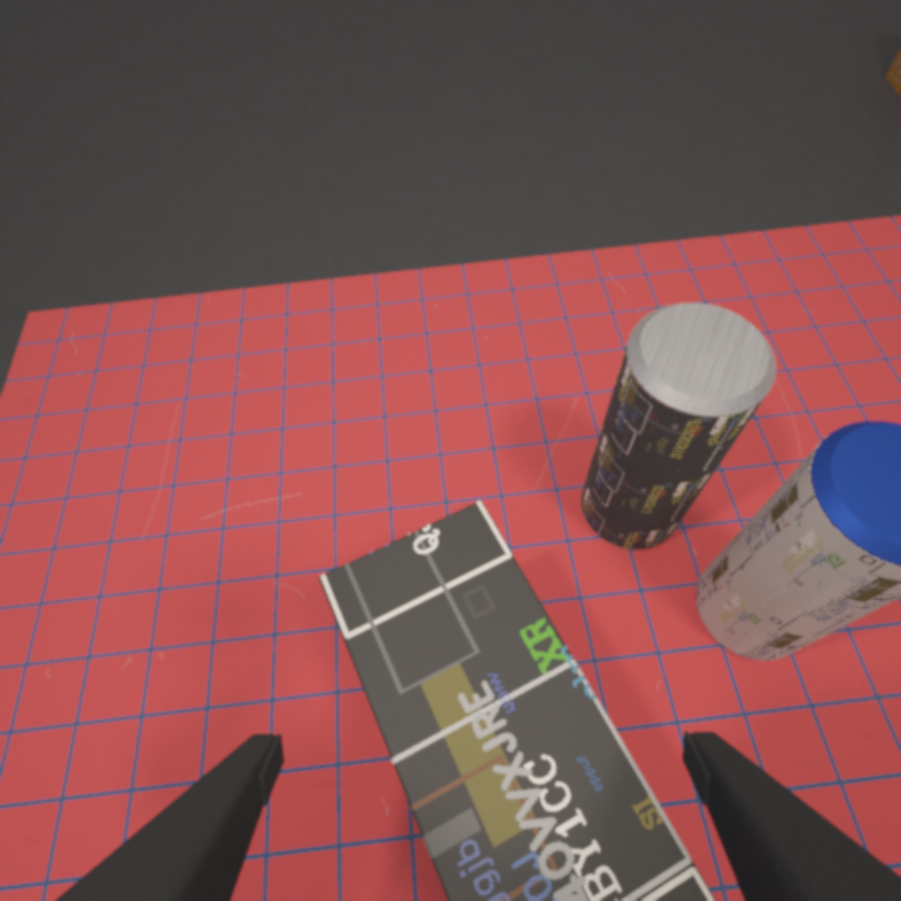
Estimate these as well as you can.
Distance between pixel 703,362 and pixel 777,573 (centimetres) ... 8.3
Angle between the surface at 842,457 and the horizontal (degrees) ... 1
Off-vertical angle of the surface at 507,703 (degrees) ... 90
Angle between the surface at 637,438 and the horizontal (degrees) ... 90
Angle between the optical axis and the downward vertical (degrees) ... 31
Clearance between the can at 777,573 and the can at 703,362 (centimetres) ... 2.3
